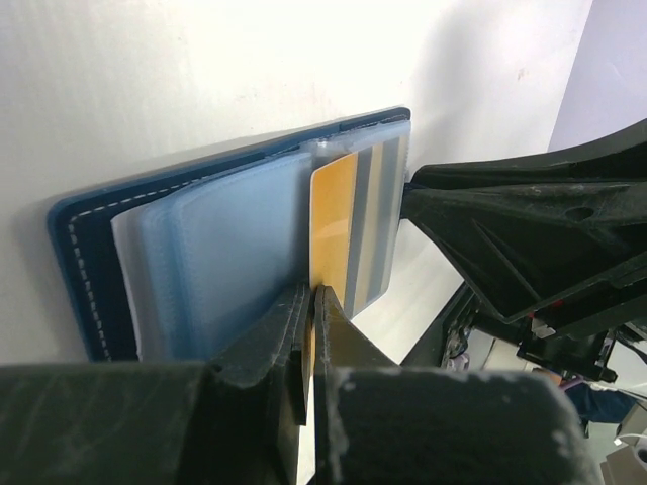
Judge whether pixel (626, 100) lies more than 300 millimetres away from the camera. Yes.
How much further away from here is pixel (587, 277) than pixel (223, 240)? 54 millimetres.
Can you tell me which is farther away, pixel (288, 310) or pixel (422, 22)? Pixel (422, 22).
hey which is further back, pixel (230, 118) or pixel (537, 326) Pixel (537, 326).
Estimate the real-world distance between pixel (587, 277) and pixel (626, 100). 541 millimetres.
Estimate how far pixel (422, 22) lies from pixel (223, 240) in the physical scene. 138 millimetres.
